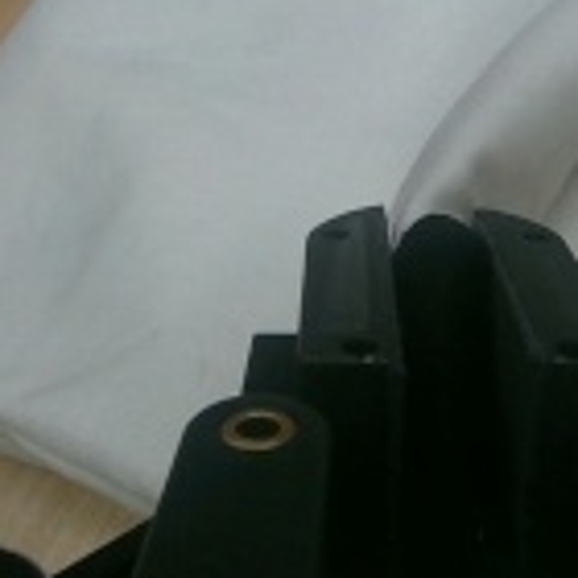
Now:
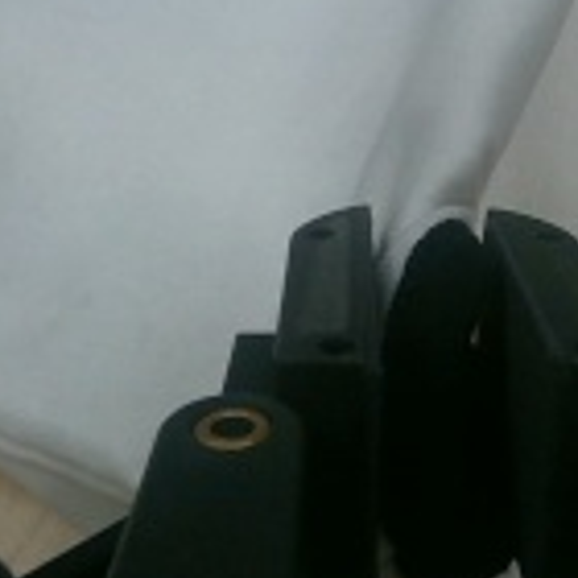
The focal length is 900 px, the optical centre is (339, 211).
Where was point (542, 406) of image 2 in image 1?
on the gripper
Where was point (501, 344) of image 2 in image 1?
on the gripper
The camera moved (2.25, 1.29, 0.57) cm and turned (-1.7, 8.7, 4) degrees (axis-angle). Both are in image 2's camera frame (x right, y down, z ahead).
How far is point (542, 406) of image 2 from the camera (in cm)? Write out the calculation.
Same point in image 1: it moves with the camera, so can't triangulate
Estimated depth ≈ 7.4 cm
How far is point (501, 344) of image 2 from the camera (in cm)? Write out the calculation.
Same point in image 1: it moves with the camera, so can't triangulate
Estimated depth ≈ 9.0 cm
